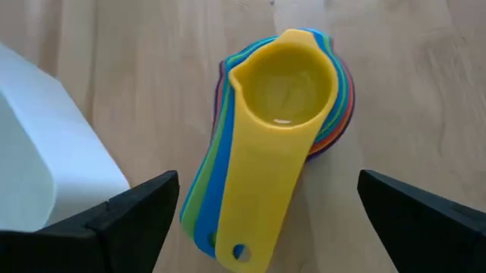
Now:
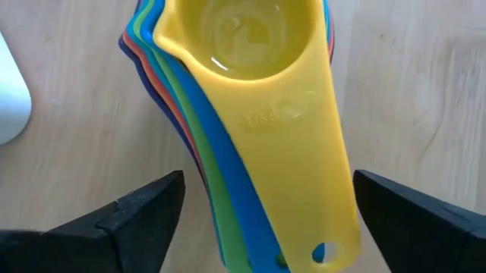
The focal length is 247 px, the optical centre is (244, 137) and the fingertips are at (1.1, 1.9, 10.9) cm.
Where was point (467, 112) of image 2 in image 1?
[466, 93]
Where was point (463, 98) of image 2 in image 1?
[457, 83]
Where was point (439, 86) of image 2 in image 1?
[429, 80]
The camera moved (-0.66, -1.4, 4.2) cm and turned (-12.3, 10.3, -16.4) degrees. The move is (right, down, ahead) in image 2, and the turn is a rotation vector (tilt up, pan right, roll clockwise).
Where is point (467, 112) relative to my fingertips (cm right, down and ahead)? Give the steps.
Match in image 1: (466, 93)
Lens distortion: small
With the camera's turn undone = (466, 93) rotated by (12.3, -10.3, 16.4) degrees = (412, 100)
Disparity in x = 412 − 467 = -55 px
Pixels from centre = 412 − 244 = 168 px
Depth = (focal length × move right − pixels from centre × move ahead) ÷ disparity = (247 × (-0.66) − 168 × 4.2) ÷ (-55) = (-163.02 − 705.6) ÷ (-55) = -868.62 ÷ (-55) = 15.8 cm
Right of the camera ≈ 14.5 cm
Down from the camera ≈ -1.6 cm
From the fingertips = (right, down, depth) − fingertips = (14.5, -1.6, 15.8) − (1.1, 1.9, 10.9) = (13.4, -3.5, 4.9) cm
Would the fingertips close on that exact spot? no
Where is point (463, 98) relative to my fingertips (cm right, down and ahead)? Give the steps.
Match in image 1: (457, 83)
Lens distortion: small
With the camera's turn undone = (457, 83) rotated by (12.3, -10.3, 16.4) degrees = (409, 89)
Disparity in x = 409 − 463 = -54 px
Pixels from centre = 409 − 244 = 165 px
Depth = (focal length × move right − pixels from centre × move ahead) ÷ disparity = (247 × (-0.66) − 165 × 4.2) ÷ (-54) = (-163.02 − 693) ÷ (-54) = -856.02 ÷ (-54) = 15.9 cm
Right of the camera ≈ 14.3 cm
Down from the camera ≈ -2.6 cm
From the fingertips = (right, down, depth) − fingertips = (14.3, -2.6, 15.9) − (1.1, 1.9, 10.9) = (13.2, -4.5, 5.0) cm
Would the fingertips close on that exact spot? no
